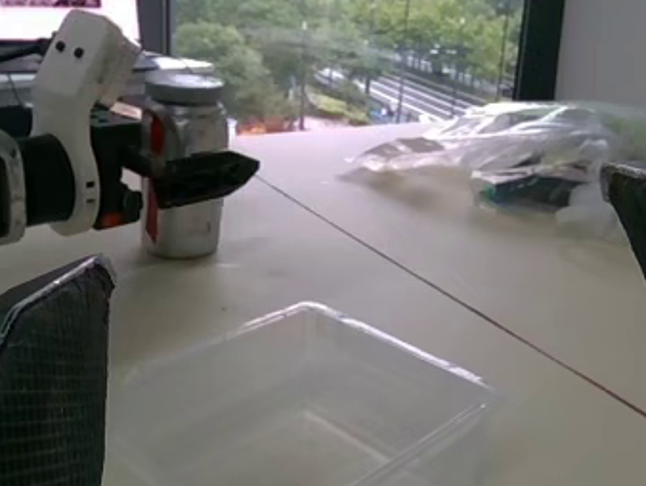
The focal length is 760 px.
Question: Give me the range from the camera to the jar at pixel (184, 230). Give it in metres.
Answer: 0.47m

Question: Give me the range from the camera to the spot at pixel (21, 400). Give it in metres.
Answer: 0.07m

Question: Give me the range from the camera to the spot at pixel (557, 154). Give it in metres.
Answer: 0.61m

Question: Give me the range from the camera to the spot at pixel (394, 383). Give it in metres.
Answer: 0.34m

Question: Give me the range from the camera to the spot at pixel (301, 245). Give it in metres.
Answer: 0.51m

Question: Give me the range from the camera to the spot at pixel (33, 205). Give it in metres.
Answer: 0.37m

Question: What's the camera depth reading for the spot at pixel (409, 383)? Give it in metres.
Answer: 0.34m

